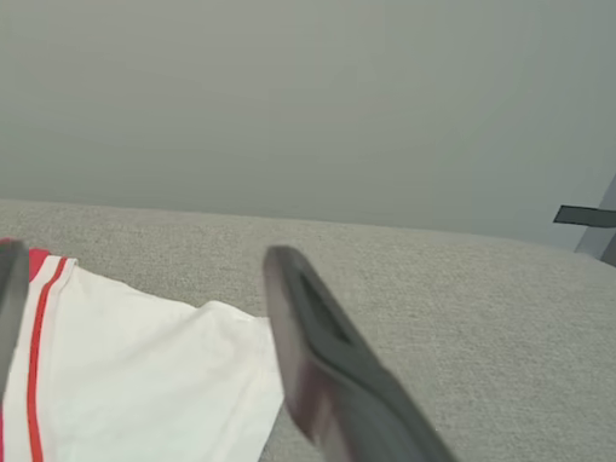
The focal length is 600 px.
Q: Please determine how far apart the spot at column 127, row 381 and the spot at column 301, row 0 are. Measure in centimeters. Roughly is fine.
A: 38 cm
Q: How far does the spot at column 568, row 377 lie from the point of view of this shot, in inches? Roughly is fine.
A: 13 in
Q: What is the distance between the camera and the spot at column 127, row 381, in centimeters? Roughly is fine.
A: 23 cm
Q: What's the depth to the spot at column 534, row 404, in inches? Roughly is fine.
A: 12 in
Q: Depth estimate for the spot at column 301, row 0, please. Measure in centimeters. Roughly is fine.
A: 51 cm
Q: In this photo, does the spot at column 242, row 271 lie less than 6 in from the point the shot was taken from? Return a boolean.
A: False
